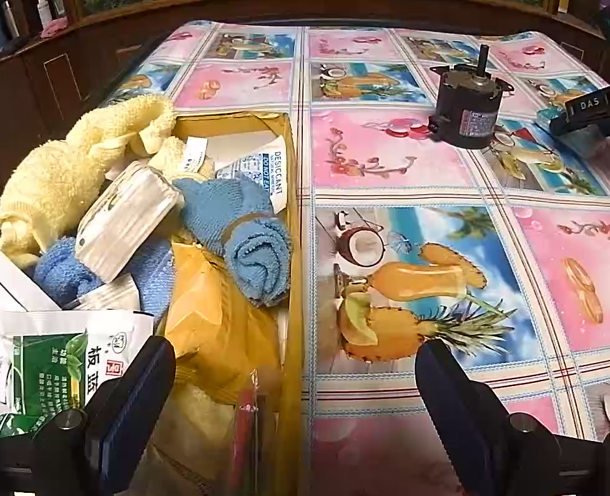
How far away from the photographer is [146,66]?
0.45m

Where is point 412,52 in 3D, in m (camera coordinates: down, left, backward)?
(-0.284, -0.158, -0.497)

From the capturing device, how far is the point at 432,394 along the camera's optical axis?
97 mm

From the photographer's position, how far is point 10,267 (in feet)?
0.44

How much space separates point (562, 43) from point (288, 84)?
137.8cm

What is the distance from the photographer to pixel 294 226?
0.18 metres

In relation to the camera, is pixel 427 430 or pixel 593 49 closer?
pixel 427 430

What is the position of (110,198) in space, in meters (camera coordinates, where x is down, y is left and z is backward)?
(-0.022, 0.088, -0.158)

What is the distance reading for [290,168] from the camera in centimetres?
22.8

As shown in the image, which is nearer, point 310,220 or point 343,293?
point 343,293

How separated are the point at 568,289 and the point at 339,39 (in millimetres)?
497

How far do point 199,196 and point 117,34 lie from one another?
53.26 inches

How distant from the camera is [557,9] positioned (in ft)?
3.41

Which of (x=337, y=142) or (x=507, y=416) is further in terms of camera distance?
(x=337, y=142)

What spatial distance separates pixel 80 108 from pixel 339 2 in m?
1.02

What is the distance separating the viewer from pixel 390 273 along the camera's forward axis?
0.738ft

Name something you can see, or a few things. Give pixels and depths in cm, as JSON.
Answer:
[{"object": "yellow towel", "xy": [75, 165], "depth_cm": 20.9}, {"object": "cardboard box", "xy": [296, 240], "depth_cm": 17.7}, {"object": "motor", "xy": [467, 109], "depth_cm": 28.8}, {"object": "green-and-white sachet", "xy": [62, 365], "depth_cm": 12.3}, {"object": "rolled blue cloth", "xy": [259, 253], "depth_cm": 15.8}, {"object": "yellow plastic bag", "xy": [218, 334], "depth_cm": 14.2}]

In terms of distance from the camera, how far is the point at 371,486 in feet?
0.47
